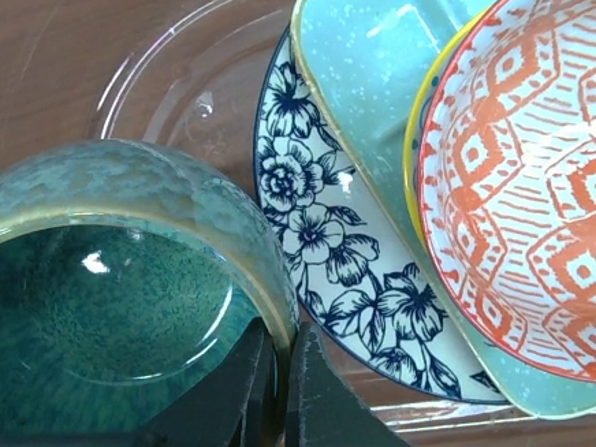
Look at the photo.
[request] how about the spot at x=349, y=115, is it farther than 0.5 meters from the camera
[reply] no
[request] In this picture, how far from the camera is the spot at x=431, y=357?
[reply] roughly 23.9 centimeters
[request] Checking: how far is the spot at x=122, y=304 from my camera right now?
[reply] roughly 16.2 centimeters
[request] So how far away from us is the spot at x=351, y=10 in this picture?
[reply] roughly 22.0 centimeters
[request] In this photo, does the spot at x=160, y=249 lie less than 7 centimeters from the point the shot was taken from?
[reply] no
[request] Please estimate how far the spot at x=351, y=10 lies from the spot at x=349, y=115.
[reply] roughly 4.3 centimeters
